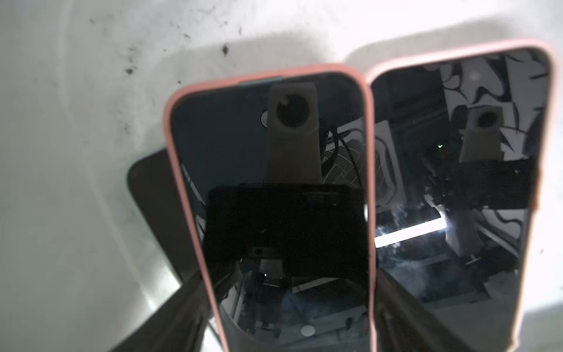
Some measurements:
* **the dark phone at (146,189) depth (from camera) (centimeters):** 9.8
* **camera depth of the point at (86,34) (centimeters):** 7.9
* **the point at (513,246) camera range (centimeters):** 9.7
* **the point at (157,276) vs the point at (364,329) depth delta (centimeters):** 2.0
